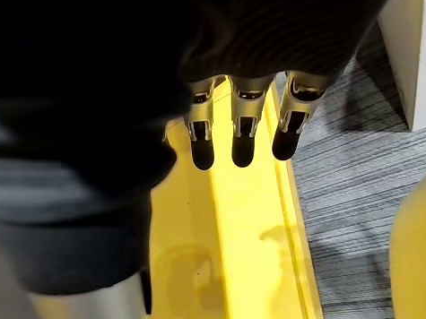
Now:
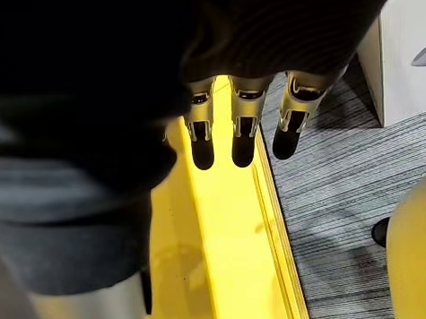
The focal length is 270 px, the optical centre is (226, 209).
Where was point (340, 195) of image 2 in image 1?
[362, 199]
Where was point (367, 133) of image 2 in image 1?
[394, 136]
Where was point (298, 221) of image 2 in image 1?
[316, 223]
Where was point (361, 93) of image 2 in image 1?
[390, 96]
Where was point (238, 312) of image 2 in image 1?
[251, 310]
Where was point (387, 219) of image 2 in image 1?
hidden
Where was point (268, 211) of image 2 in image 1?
[289, 211]
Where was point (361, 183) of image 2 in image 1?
[385, 187]
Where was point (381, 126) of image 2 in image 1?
[409, 130]
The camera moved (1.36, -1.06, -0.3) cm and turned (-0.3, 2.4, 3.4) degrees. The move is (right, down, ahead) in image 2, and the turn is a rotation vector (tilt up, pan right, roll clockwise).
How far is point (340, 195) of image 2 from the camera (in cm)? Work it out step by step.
In image 1: (362, 199)
Lens distortion: small
Corrected for the turn = (362, 199) rotated by (0.3, -2.4, -3.4) degrees = (347, 190)
Disparity in x = 347 - 340 = 7 px, too small to triangulate
Depth by eye ≈ 57.4 cm
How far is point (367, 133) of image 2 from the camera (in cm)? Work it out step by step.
In image 1: (394, 136)
Lens distortion: small
Corrected for the turn = (394, 136) rotated by (0.3, -2.4, -3.4) degrees = (374, 127)
Disparity in x = 374 - 367 = 7 px, too small to triangulate
Depth by eye ≈ 55.3 cm
